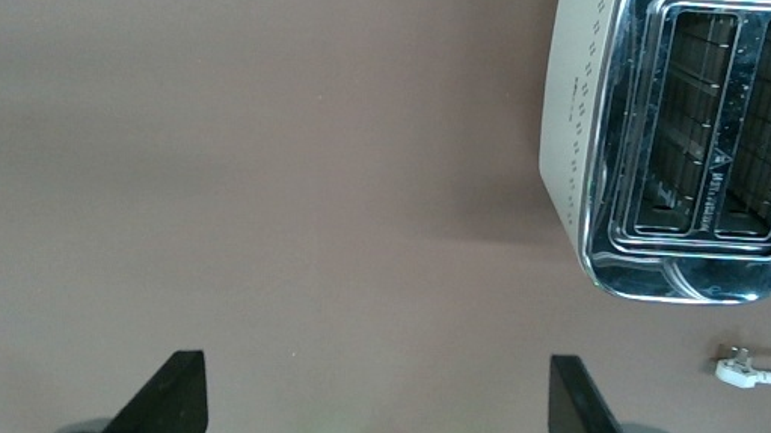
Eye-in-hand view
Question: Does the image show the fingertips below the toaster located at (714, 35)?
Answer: yes

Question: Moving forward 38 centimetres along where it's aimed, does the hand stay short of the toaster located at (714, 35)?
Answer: no

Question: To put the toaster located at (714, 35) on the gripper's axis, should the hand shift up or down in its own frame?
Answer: up

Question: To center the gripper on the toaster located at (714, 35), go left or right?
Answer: right

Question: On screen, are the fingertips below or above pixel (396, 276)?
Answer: below

